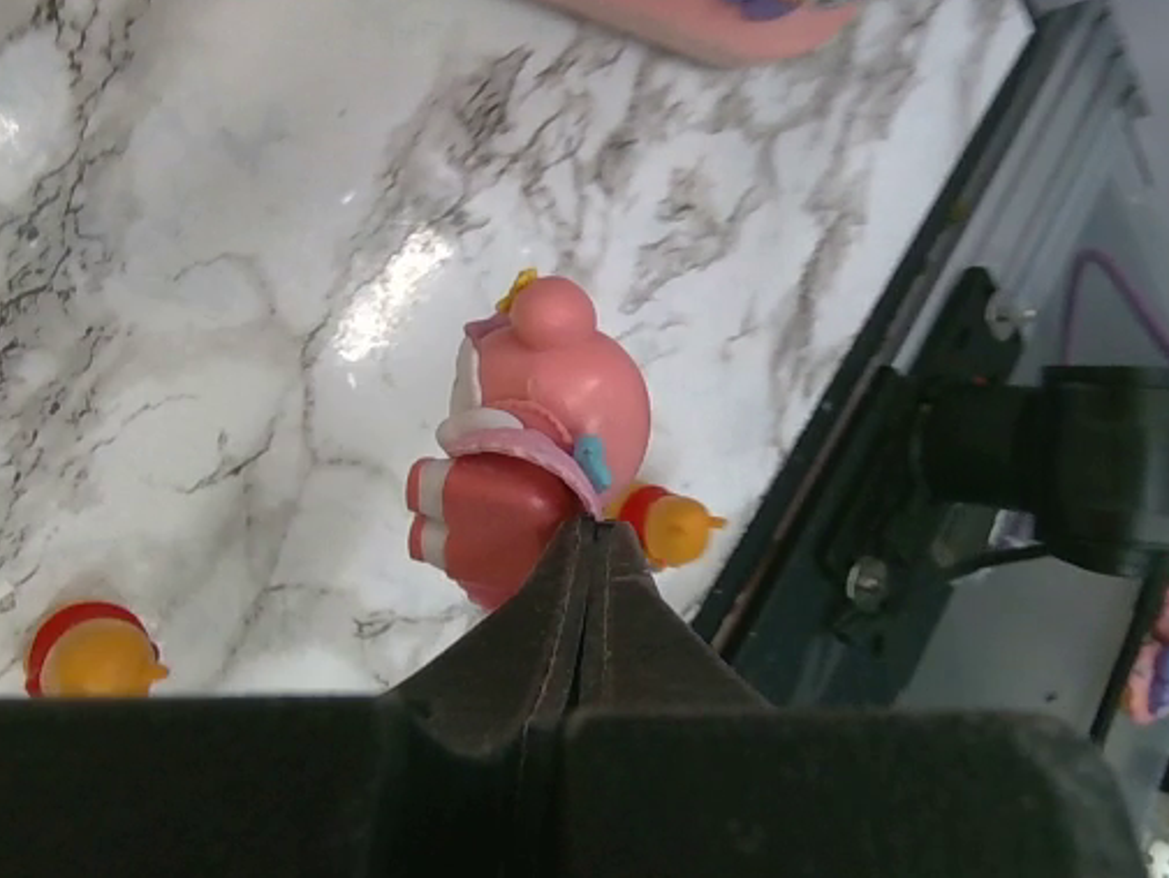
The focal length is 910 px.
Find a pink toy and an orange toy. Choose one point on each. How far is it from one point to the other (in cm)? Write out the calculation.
Pink toy: at (545, 434), depth ≈ 15.7 cm
Orange toy: at (91, 647), depth ≈ 21.0 cm
Offset in the image plane ≈ 12.2 cm
Depth offset = 21.0 − 15.7 = 5.3 cm
Distance = √(offset in the image plane² + depth offset²) = √(12.2² + 5.3²) = 13.3 cm
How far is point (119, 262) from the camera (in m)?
0.243
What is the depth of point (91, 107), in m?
0.236
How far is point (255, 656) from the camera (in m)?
0.274
